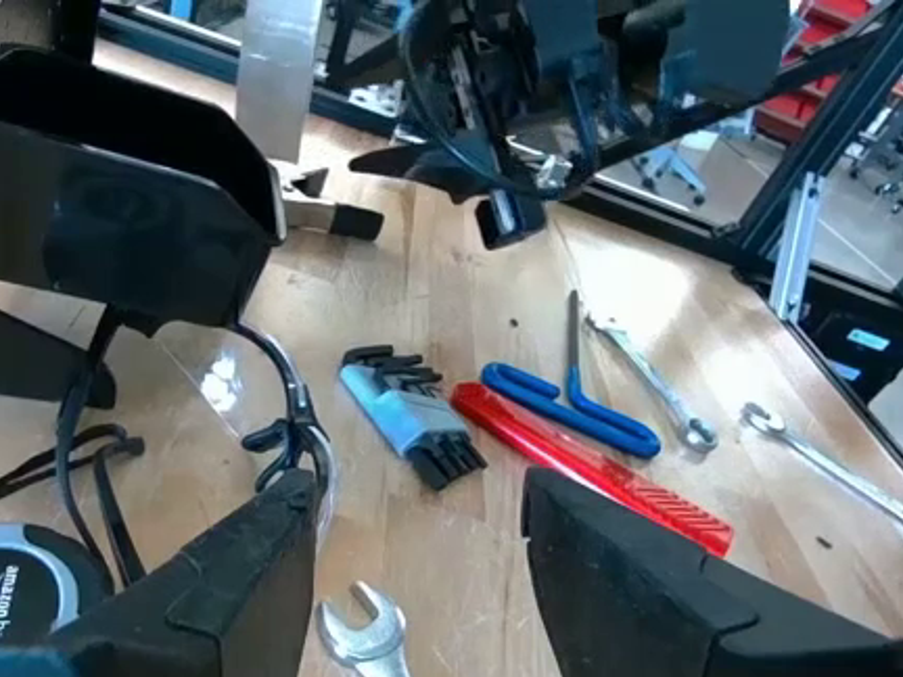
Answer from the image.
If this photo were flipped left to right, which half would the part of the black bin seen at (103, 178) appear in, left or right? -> right
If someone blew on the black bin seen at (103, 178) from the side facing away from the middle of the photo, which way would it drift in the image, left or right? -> right
